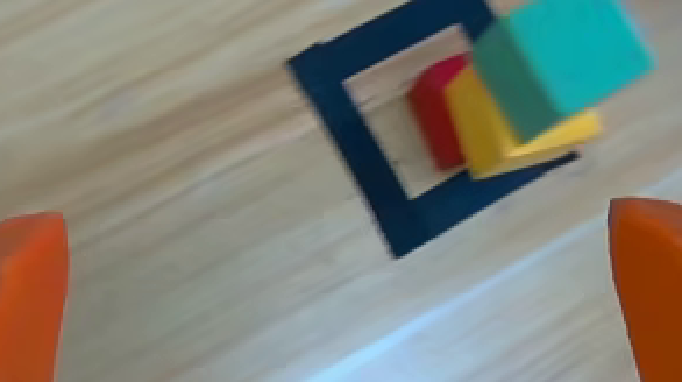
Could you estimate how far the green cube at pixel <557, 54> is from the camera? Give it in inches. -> Somewhere near 12.0 in.
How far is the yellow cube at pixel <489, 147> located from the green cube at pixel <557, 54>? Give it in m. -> Approximately 0.067 m.
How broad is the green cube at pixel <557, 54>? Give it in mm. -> Best guess: 52 mm.
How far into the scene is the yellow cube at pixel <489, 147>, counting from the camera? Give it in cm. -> It's 36.4 cm away.
